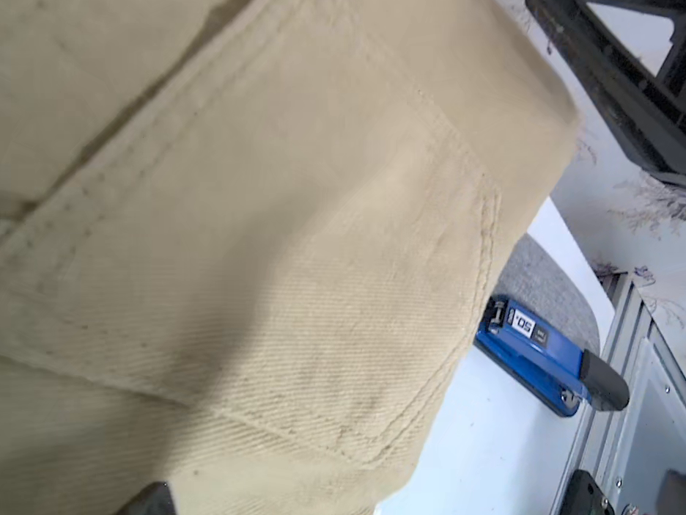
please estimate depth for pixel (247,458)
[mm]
133mm
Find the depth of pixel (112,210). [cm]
11.8cm
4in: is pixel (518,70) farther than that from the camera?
Yep
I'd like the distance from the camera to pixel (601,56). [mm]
154mm
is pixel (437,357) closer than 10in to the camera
Yep
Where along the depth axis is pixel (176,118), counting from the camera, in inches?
4.9in
